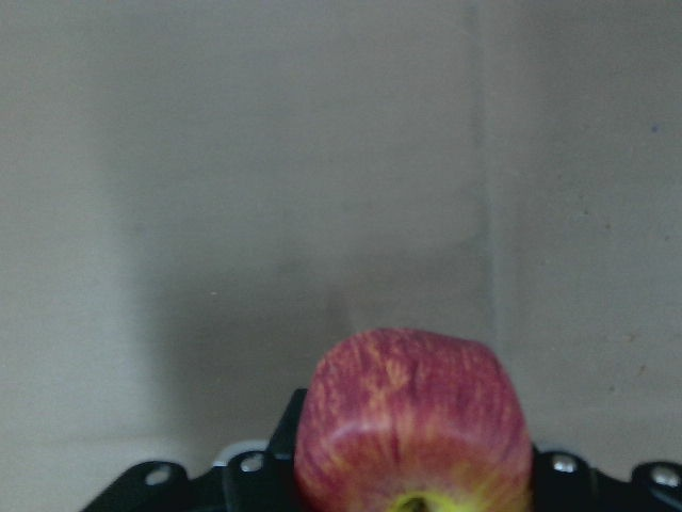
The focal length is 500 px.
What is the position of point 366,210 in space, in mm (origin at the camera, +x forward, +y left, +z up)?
(181, -6, 16)

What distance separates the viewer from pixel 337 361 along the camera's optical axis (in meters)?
0.125

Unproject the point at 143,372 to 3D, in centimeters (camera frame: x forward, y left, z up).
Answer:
(19.6, 8.2, -4.6)

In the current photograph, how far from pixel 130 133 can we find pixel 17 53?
4.7 centimetres

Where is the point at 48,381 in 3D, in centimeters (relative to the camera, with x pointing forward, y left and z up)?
(19.8, 12.1, -5.0)

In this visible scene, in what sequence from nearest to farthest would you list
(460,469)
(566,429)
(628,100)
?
1. (460,469)
2. (628,100)
3. (566,429)

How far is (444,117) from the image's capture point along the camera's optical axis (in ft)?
0.570

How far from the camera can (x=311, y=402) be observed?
11.9cm

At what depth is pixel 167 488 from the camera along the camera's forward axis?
0.332ft

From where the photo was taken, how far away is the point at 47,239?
188 mm

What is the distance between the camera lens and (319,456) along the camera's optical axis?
109 millimetres

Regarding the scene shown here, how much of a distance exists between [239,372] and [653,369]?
159 millimetres

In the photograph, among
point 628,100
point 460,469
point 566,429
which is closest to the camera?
point 460,469

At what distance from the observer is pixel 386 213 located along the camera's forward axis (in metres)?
0.181

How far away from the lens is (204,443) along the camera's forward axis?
20.1 centimetres

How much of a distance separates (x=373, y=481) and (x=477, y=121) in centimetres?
12.3

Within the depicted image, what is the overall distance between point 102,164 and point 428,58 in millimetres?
123

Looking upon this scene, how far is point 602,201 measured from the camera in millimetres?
178

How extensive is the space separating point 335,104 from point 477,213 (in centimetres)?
6.4

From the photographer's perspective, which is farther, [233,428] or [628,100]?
[233,428]

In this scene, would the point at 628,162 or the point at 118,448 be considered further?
the point at 118,448

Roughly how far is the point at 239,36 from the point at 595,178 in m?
0.134
